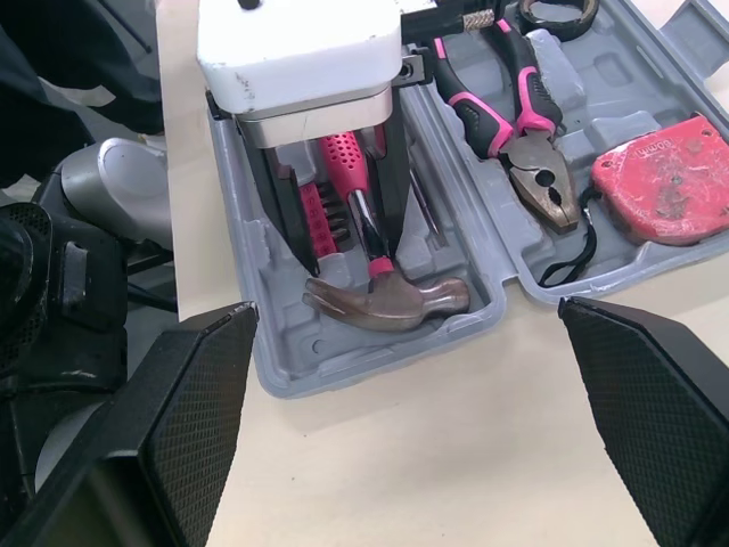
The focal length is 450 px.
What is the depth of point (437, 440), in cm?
20.4
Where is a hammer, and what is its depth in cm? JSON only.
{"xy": [395, 307], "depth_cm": 20.1}
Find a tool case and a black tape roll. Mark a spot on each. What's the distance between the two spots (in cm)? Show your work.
Tool case: at (627, 80), depth ~ 23.7 cm
Black tape roll: at (573, 29), depth ~ 24.8 cm
Offset across the image ~ 4.1 cm
Depth offset = 24.8 - 23.7 = 1.1 cm
Total distance = sqrt(offset across the image**2 + depth offset**2) = sqrt(4.1**2 + 1.1**2) = 4.2 cm
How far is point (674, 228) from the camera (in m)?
0.187
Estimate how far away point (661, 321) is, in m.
0.074
